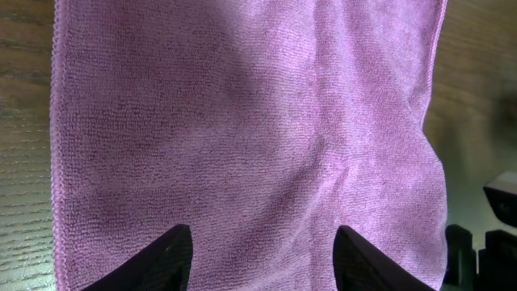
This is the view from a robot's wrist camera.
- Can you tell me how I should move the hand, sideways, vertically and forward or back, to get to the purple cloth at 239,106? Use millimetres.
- Left 13 mm, then up 22 mm, then forward 88 mm
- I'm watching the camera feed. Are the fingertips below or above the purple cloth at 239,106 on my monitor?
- Below
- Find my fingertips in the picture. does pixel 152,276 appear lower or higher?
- Lower
